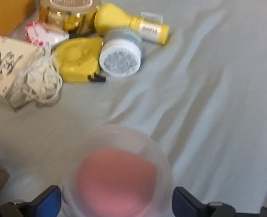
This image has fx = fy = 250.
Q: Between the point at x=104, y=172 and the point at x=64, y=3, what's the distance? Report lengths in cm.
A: Roughly 21.3 centimeters.
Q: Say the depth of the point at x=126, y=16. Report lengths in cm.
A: Roughly 25.9 centimeters.
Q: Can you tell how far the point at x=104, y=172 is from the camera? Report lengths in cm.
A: Roughly 13.3 centimeters.
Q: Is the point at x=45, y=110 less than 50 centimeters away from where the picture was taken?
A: Yes.
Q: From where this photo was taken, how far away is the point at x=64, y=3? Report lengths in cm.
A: Roughly 26.3 centimeters.
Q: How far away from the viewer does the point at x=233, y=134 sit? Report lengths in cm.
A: Roughly 20.8 centimeters.
